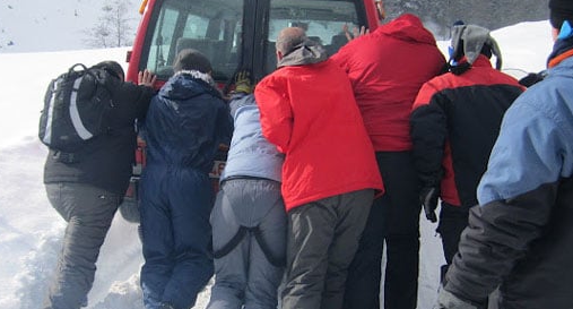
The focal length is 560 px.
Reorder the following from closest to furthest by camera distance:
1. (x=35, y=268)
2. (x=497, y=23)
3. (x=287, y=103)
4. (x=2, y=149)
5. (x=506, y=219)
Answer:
(x=506, y=219), (x=287, y=103), (x=35, y=268), (x=2, y=149), (x=497, y=23)

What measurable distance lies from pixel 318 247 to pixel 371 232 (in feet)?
1.28

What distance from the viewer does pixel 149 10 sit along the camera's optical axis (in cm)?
405

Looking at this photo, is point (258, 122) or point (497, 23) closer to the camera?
point (258, 122)

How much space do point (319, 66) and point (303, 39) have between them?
0.21 metres

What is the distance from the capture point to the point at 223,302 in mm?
3004

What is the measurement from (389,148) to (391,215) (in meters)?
0.38

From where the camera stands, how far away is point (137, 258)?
4.42 meters

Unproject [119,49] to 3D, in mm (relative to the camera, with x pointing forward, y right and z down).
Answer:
(15600, -4659, -2930)

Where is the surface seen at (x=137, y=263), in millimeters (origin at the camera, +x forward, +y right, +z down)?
(4346, -1157, 842)

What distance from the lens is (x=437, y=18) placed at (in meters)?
43.0

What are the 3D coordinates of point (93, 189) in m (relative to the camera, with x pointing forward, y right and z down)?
(3.39, -1.17, 0.21)

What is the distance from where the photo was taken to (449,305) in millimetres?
1979

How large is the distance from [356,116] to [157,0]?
74.5 inches

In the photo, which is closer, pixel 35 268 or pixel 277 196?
pixel 277 196

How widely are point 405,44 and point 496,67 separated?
642 mm

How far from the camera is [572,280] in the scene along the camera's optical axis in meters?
1.74

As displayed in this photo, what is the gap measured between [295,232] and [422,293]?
1530mm

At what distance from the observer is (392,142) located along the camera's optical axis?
10.2ft

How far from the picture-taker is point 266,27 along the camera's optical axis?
3930mm

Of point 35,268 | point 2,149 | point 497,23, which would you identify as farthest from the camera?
point 497,23

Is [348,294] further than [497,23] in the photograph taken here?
No

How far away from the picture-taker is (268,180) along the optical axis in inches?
118
